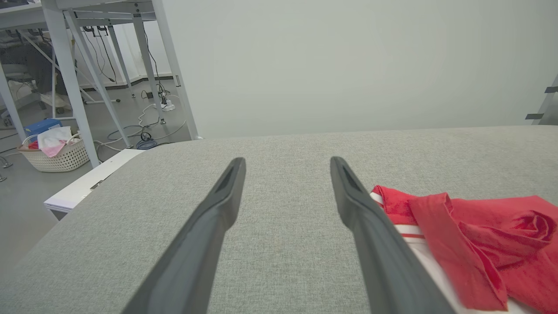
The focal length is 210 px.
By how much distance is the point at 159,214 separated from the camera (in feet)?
0.939

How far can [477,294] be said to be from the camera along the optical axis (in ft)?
0.448

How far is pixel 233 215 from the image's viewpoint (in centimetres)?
8.3

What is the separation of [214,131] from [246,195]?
1.676 ft

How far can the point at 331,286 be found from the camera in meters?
0.194

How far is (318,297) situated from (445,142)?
0.375 meters

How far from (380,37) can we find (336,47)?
11.9 cm

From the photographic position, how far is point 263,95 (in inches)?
26.69

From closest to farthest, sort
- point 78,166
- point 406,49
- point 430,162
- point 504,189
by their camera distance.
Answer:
point 504,189
point 430,162
point 406,49
point 78,166

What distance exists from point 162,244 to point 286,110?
54.0cm

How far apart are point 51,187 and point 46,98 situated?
1.590 metres

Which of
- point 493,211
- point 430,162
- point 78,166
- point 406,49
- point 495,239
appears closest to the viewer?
point 495,239

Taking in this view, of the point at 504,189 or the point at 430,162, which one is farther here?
the point at 430,162

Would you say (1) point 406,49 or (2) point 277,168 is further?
(1) point 406,49

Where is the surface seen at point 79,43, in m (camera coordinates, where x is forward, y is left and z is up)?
(1.023, 1.010, 0.538)

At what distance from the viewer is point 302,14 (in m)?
0.557

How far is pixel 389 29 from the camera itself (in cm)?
56.4

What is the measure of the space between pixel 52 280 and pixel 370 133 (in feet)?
1.768

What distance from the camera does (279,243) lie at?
234 millimetres

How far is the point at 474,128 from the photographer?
0.456 metres

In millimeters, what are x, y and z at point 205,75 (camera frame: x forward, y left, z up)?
(654, 226, 229)

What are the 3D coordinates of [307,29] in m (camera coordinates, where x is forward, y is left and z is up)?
(0.575, -0.079, 0.328)

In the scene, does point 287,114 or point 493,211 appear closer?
point 493,211
